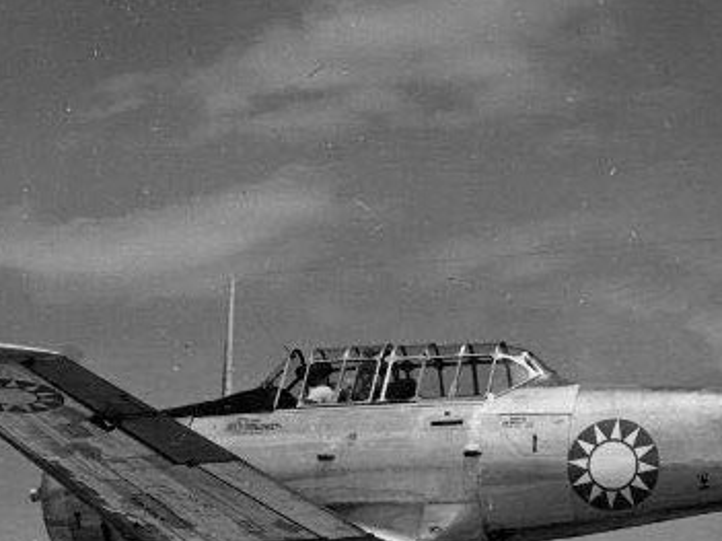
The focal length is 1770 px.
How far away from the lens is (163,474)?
47.5 ft

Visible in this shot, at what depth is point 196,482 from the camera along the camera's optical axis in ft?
47.9

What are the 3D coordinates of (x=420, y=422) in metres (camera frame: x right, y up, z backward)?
(0.55, -1.40, -16.25)

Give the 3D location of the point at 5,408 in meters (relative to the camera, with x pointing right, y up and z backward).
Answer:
(-2.66, -1.03, -13.45)

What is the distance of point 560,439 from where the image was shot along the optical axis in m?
15.7

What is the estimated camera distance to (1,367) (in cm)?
1253

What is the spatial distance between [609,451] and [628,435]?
22 centimetres

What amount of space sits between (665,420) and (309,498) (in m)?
3.21

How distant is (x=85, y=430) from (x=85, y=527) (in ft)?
12.2

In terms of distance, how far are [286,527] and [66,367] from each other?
3.62 metres

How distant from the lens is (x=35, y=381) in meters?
12.8

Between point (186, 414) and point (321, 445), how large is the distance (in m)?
1.71

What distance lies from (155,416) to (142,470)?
1.14m

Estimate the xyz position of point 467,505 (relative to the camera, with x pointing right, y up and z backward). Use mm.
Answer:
(963, -2115, -15940)

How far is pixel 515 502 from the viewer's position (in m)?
15.8

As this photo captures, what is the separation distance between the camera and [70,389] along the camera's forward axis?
42.3 ft

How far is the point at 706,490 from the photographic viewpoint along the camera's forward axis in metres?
15.3

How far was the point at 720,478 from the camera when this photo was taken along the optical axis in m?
15.2
